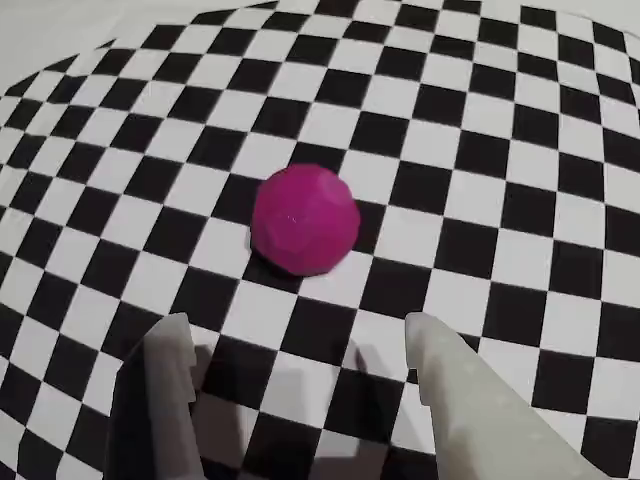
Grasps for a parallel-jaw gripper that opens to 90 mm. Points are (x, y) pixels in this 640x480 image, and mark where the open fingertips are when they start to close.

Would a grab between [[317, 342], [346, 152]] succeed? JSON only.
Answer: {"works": true}

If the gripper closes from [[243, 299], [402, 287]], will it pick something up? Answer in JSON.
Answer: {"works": false, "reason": "slips"}

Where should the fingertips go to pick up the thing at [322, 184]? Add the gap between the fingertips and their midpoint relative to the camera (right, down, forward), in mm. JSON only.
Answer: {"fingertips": [[222, 255], [390, 218]], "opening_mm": 56, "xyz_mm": [-17, 0, 177]}

